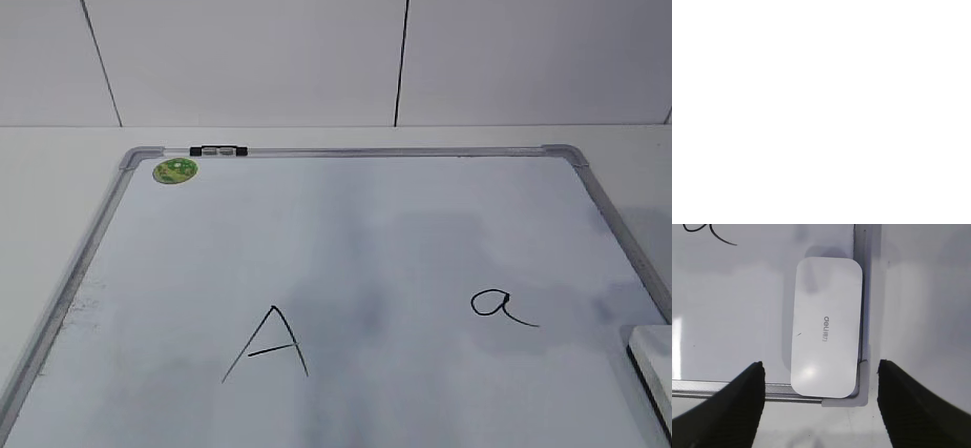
**What's the approach-axis offset to the white eraser at <825, 327> from the fingertips?**
~89mm

**lateral offset of the white eraser at <825, 327> from the gripper fingers?**
7mm to the right

